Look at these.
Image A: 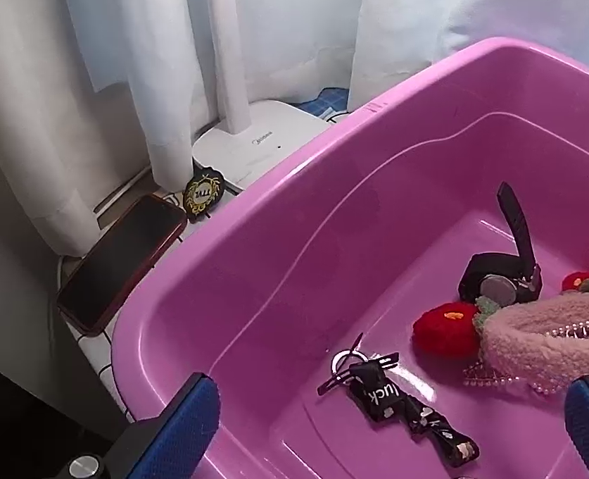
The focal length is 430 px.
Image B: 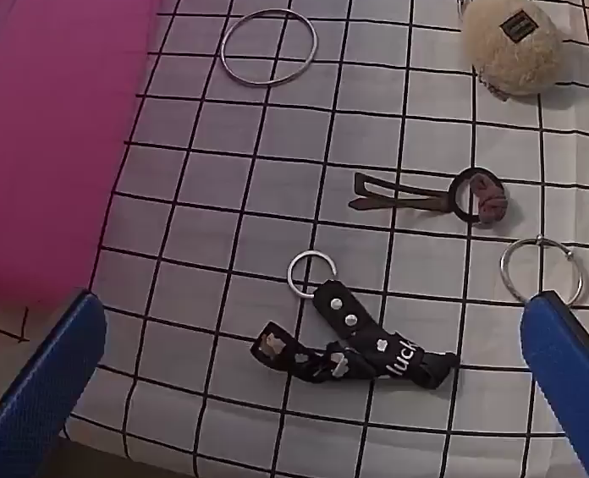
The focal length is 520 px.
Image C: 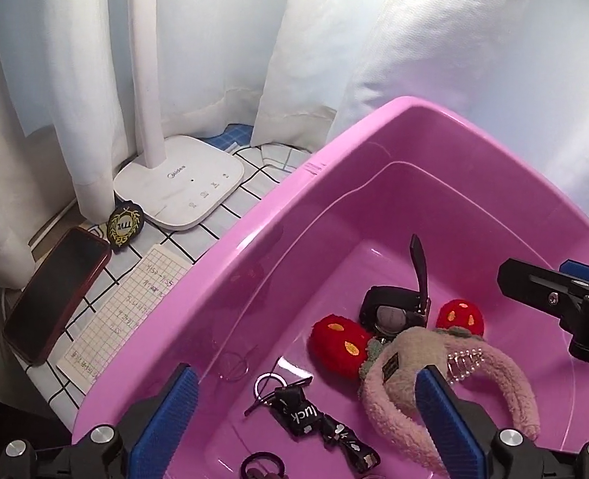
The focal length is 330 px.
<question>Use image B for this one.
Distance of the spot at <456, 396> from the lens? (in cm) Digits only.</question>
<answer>28.2</answer>
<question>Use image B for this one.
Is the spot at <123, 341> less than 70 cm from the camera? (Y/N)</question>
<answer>Y</answer>
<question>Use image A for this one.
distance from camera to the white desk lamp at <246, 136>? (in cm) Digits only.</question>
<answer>49.1</answer>
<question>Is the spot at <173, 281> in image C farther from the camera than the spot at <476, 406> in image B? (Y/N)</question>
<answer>Y</answer>
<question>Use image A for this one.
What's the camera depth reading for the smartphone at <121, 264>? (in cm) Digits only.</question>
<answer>41.5</answer>
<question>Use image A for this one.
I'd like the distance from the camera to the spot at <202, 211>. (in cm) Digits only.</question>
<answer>44.7</answer>
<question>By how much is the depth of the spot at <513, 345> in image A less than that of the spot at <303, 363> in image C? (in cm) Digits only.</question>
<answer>5.9</answer>
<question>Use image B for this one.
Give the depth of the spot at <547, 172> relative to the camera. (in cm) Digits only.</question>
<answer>30.9</answer>
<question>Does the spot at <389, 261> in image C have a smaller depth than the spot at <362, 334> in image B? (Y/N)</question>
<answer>N</answer>
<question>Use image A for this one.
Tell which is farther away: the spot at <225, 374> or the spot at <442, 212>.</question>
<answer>spot at <442, 212></answer>
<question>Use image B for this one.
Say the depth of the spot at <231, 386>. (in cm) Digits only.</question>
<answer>30.2</answer>
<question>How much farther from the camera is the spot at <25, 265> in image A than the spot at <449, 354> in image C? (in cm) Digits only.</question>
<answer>19.2</answer>
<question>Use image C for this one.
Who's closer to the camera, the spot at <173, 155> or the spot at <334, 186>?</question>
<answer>spot at <334, 186></answer>
